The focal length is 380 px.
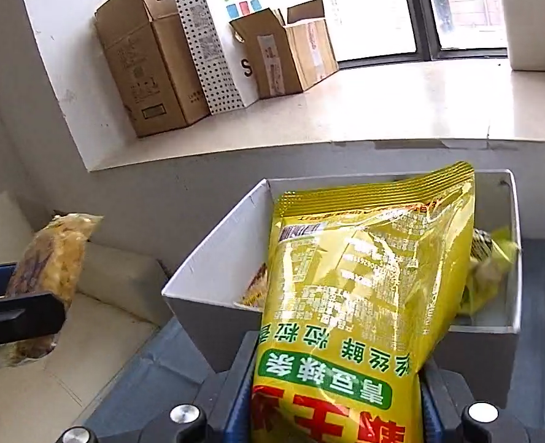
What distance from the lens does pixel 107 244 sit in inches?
43.18

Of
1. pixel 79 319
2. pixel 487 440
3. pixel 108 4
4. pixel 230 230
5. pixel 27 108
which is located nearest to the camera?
pixel 487 440

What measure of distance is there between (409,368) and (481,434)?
27 millimetres

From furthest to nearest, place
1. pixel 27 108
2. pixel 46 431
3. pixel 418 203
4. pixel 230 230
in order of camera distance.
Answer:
pixel 27 108 > pixel 46 431 > pixel 230 230 > pixel 418 203

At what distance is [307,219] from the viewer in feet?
0.480

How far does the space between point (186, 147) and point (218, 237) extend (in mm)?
384

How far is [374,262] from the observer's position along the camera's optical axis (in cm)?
11.4

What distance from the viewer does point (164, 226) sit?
837 mm

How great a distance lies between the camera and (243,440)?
0.082 meters

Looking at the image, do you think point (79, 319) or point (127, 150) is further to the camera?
point (79, 319)

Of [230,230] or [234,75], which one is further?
[234,75]

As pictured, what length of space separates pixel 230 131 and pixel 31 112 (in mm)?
700

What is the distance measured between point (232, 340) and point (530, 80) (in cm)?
63.5

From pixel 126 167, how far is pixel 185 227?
0.194 meters

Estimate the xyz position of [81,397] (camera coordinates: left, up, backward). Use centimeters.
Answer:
(48.8, -41.5, -77.4)

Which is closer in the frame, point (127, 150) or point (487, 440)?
point (487, 440)

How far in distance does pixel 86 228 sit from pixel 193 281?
201 millimetres

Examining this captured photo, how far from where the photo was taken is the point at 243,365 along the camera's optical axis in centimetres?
9.9

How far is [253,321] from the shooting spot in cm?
27.5

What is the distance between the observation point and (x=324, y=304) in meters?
0.106

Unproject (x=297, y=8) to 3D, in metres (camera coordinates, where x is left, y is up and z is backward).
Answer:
(-0.049, 0.590, -0.926)

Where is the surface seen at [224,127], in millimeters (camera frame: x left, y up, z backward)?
(102, 192, -757)

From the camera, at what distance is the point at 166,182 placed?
0.736m
